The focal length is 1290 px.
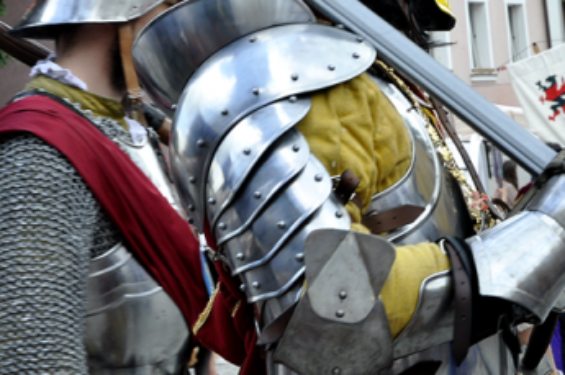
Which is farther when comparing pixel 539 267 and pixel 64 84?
pixel 64 84

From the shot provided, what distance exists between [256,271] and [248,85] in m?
0.30

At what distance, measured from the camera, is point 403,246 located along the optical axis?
2.06 metres

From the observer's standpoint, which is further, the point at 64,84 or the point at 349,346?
the point at 64,84

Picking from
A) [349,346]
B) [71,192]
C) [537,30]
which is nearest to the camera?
[349,346]

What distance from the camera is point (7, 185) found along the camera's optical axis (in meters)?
2.63

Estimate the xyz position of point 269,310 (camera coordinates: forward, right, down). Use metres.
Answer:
(1.99, -0.02, 0.19)

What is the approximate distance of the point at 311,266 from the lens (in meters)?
1.89

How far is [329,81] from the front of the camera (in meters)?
2.05

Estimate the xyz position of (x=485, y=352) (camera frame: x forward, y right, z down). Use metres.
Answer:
(2.24, 0.35, 0.29)

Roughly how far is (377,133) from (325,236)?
1.11ft

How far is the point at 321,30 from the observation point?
215 centimetres

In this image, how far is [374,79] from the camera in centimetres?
229

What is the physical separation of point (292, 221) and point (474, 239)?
315mm

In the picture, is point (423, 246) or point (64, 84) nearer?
point (423, 246)

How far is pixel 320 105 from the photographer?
2.07 meters

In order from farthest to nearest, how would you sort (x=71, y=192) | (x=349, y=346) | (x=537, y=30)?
(x=537, y=30) → (x=71, y=192) → (x=349, y=346)

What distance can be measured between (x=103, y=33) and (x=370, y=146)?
3.99ft

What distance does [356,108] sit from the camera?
2115 mm

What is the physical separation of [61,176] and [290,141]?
2.69ft

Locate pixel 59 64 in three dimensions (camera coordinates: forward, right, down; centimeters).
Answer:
(317, -55, -30)

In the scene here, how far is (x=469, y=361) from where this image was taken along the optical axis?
2.20m

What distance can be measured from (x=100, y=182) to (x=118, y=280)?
230 millimetres
